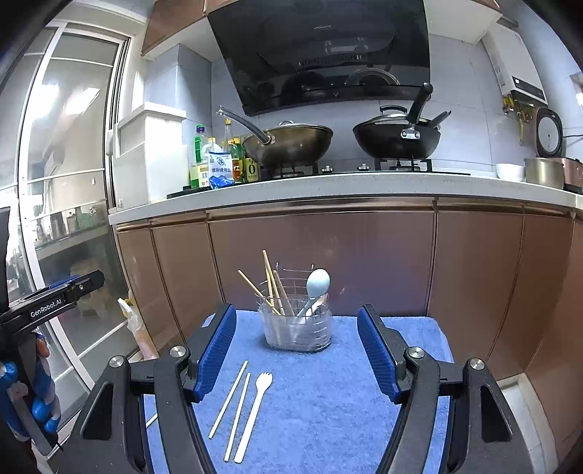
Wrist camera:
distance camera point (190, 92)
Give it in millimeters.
Approximately 811 millimeters.
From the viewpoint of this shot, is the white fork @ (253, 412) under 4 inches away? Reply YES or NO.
NO
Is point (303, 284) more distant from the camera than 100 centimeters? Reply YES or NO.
NO
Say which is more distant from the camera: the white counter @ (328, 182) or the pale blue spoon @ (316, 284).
The farther one is the white counter.
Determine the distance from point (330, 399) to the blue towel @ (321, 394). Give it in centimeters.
approx 1.9 centimeters
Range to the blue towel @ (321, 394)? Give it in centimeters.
The camera is 31.5 centimeters from the blue towel @ (321, 394).
